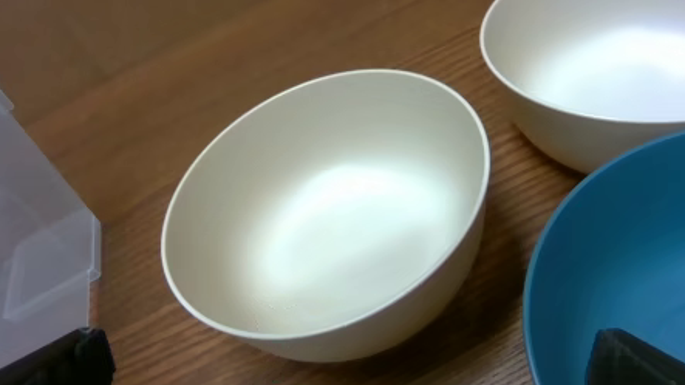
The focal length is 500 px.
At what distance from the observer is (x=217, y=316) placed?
22.9 cm

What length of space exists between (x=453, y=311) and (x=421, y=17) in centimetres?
28.7

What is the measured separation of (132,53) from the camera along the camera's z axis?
1.875 feet

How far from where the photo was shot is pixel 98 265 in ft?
1.176

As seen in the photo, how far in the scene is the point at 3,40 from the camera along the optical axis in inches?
20.60

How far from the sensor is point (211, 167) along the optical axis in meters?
0.286

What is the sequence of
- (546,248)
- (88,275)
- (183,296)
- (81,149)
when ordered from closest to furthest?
(546,248), (183,296), (88,275), (81,149)

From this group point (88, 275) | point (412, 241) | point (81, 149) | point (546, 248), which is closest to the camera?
point (546, 248)

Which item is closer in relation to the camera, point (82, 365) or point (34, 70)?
point (82, 365)

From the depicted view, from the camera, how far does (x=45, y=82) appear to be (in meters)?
0.560

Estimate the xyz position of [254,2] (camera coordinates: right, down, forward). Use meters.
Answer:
(-0.104, -0.223, 0.580)

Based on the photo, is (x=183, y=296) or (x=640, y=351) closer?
(x=640, y=351)

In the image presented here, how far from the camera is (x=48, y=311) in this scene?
28.6cm

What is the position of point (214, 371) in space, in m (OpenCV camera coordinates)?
(-0.068, 0.095, 0.269)

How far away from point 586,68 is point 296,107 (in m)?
0.186

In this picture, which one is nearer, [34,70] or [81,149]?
[81,149]

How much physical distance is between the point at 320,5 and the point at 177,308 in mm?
352

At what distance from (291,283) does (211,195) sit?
6.7cm

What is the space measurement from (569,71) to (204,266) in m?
0.252

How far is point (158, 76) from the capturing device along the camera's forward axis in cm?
53.7

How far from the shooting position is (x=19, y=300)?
25.9 centimetres

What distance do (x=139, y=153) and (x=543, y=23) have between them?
34.1 centimetres

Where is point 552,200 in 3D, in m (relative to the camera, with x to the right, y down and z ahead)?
(0.113, 0.004, 0.269)
